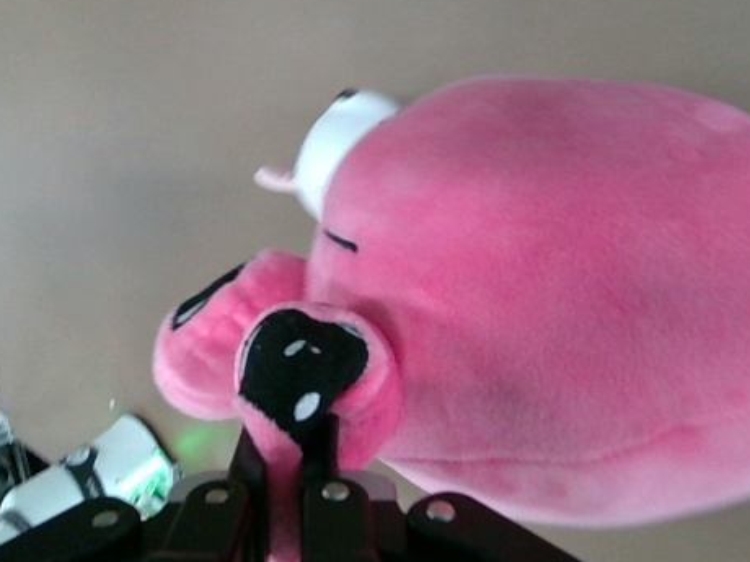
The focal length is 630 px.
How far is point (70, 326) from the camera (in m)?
1.212
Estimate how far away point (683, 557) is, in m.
0.561
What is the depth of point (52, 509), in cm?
95.9
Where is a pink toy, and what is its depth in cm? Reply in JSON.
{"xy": [566, 303], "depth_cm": 17.3}
